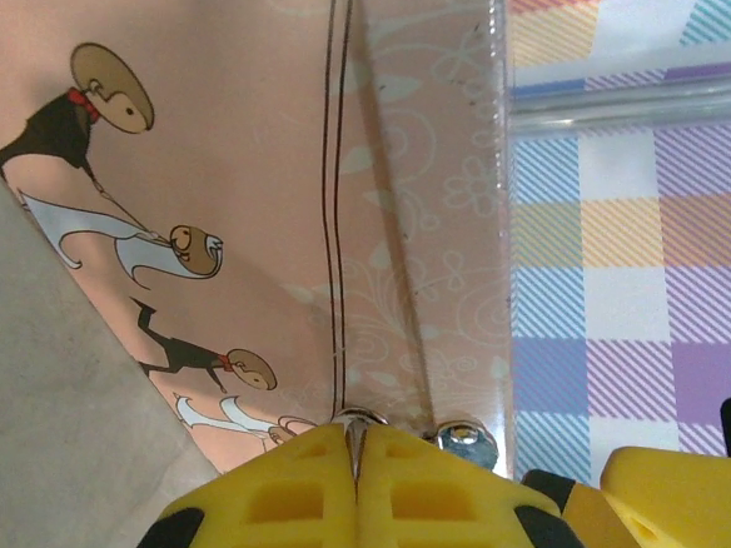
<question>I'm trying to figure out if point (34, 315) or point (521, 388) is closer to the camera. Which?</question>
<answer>Point (34, 315)</answer>
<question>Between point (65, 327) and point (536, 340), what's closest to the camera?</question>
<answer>Point (65, 327)</answer>
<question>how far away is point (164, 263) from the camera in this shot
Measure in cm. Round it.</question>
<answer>9 centimetres</answer>
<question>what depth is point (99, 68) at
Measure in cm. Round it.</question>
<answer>7 centimetres</answer>
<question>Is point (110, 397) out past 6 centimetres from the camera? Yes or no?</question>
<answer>Yes</answer>
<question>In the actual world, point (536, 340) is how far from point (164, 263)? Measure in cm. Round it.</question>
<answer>57 centimetres</answer>
